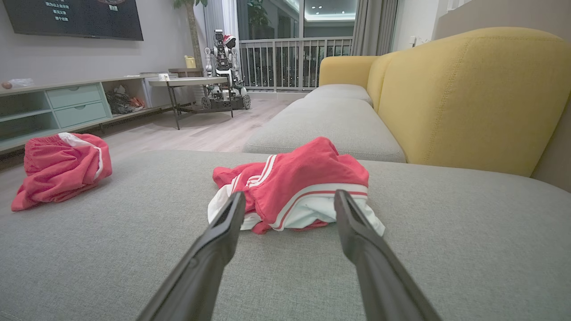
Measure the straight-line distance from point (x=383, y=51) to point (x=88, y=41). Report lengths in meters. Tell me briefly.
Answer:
I'd say 3.72 m.
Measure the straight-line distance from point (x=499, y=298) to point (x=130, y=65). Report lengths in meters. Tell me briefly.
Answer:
I'd say 3.46 m.
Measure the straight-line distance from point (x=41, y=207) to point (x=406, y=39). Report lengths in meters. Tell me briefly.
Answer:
I'd say 3.07 m.
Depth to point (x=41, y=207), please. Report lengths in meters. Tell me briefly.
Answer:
Looks like 0.37 m.
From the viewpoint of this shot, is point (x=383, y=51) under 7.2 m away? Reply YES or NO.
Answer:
YES
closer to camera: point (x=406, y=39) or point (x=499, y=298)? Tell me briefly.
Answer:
Point (x=499, y=298) is closer.
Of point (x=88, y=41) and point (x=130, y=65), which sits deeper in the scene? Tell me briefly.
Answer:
Point (x=130, y=65) is deeper.
